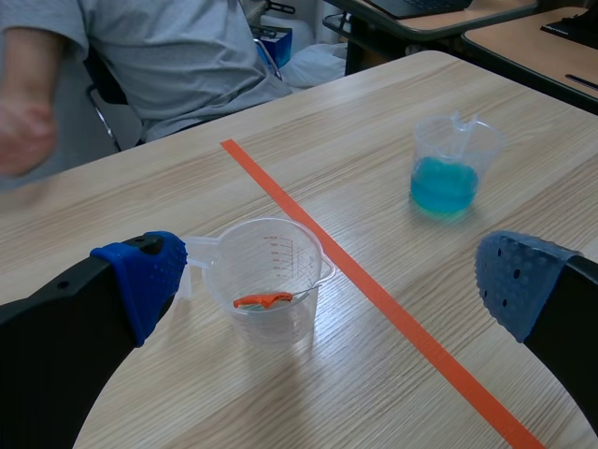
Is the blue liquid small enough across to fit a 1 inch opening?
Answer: No
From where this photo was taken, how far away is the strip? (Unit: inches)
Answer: Roughly 11.8 inches.
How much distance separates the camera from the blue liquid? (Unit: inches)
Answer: 16.0 inches or so.
